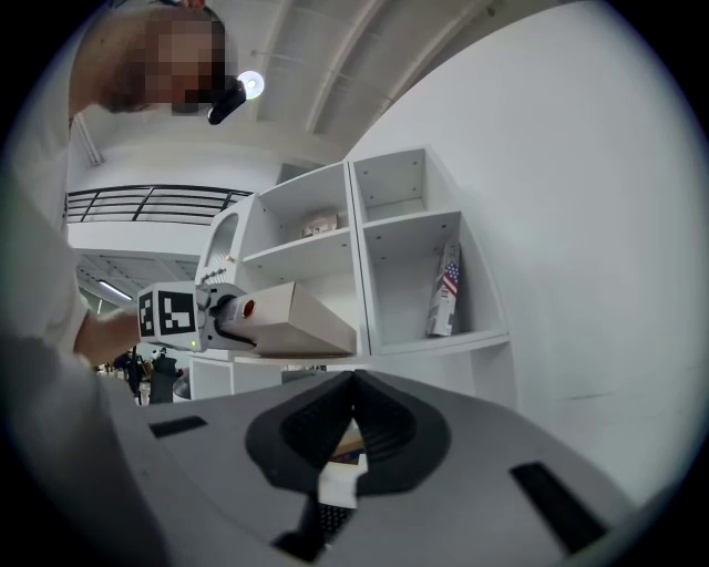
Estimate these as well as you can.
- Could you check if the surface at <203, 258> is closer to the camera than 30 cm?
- no
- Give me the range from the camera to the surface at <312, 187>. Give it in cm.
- 61.4 cm.
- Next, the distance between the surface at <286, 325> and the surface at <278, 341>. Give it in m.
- I'd say 0.090 m.
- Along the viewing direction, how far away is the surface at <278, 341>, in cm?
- Maybe 27.1 cm.
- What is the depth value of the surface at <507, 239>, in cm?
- Its depth is about 30.8 cm.
